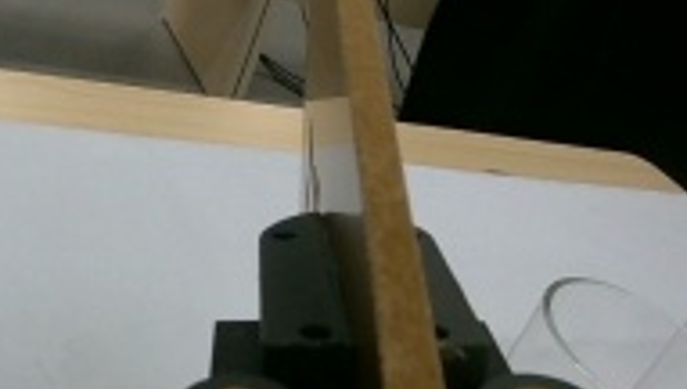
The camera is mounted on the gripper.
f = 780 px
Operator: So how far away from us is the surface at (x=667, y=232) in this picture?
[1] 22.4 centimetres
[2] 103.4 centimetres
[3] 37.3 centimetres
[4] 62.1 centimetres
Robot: [4] 62.1 centimetres
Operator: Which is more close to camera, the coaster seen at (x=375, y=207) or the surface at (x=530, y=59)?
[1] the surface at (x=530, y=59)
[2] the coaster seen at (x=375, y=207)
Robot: [2] the coaster seen at (x=375, y=207)
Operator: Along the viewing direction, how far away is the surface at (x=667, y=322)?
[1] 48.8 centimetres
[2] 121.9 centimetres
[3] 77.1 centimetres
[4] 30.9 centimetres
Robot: [4] 30.9 centimetres
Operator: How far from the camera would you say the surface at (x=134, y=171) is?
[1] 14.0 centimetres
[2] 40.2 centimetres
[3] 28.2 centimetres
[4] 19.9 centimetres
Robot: [2] 40.2 centimetres
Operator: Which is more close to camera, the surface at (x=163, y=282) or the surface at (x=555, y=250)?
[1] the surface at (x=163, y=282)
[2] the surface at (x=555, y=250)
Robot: [1] the surface at (x=163, y=282)
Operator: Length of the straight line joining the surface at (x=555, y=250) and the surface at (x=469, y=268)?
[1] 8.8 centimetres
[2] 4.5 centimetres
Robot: [1] 8.8 centimetres
